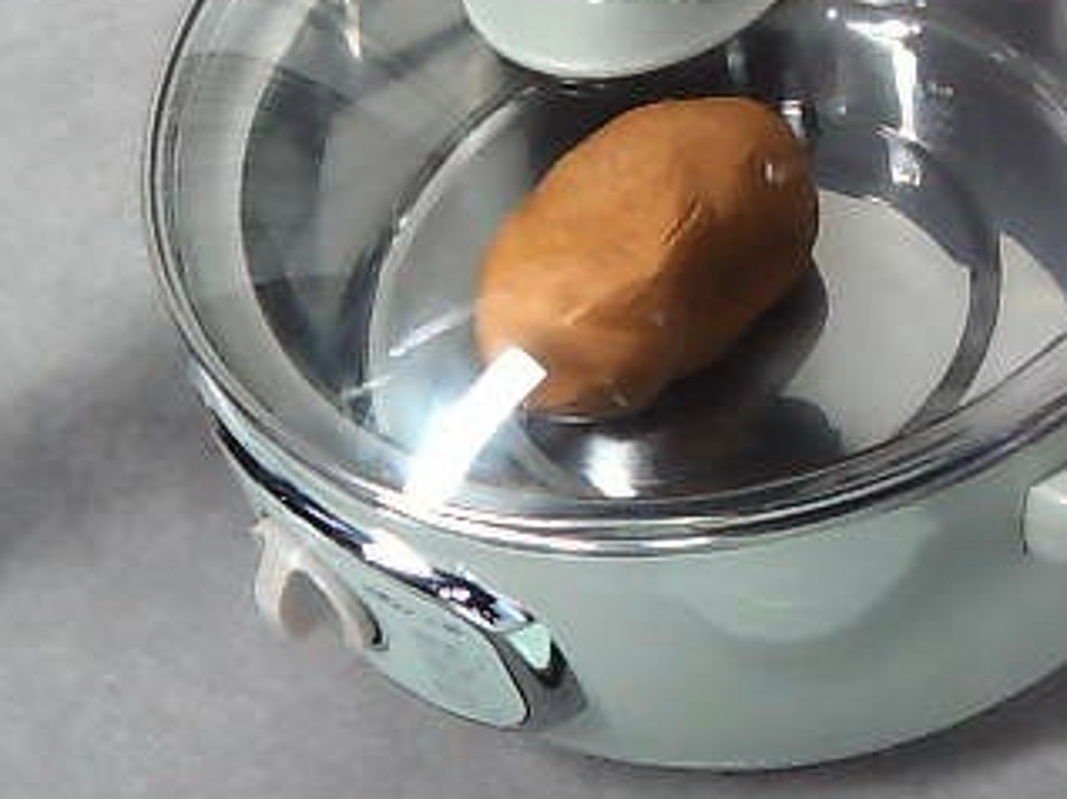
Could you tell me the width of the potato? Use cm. Roughly 8.1 cm.
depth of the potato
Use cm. Roughly 34.4 cm.
